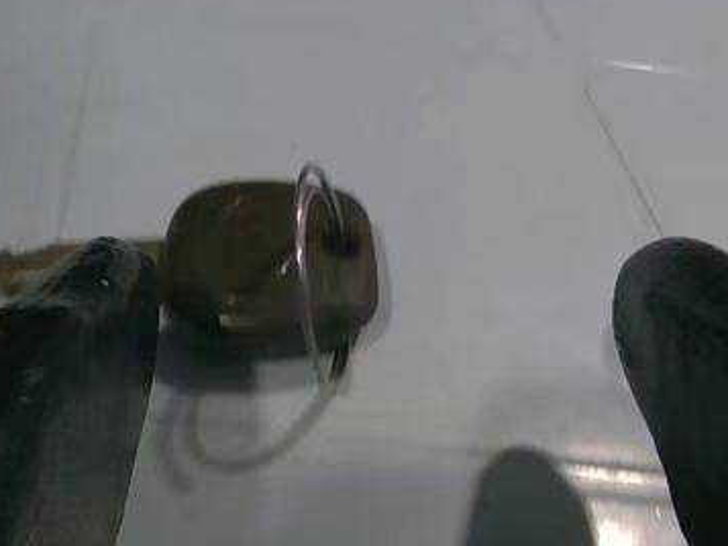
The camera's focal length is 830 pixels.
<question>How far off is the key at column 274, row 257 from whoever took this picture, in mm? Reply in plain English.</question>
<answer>The distance from the camera to the key at column 274, row 257 is 123 mm.</answer>
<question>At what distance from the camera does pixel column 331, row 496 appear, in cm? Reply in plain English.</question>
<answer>From where the picture was taken, pixel column 331, row 496 is about 11.2 cm away.</answer>
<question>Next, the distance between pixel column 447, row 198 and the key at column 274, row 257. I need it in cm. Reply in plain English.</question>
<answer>The distance of pixel column 447, row 198 from the key at column 274, row 257 is about 4.8 cm.</answer>
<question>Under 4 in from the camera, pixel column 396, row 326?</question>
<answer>No</answer>
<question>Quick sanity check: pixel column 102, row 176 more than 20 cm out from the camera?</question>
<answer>No</answer>
